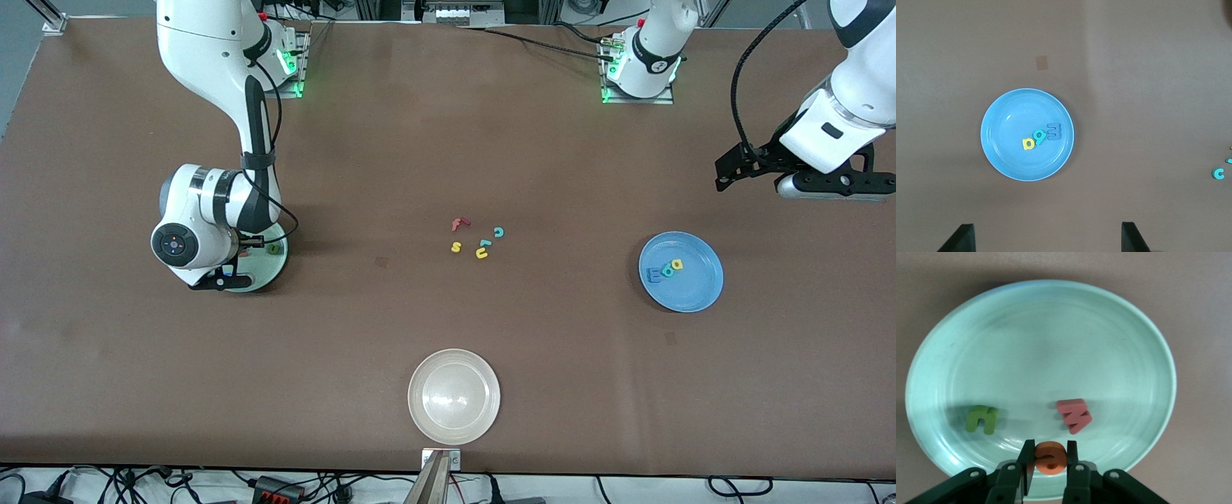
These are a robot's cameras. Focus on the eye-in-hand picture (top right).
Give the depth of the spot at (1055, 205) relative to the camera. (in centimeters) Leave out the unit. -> 55.8
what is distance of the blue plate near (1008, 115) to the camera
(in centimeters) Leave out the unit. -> 54.0
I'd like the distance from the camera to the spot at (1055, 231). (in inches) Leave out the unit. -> 22.1
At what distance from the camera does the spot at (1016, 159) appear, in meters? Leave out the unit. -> 0.546
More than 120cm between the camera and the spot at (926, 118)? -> No
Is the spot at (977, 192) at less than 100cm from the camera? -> Yes
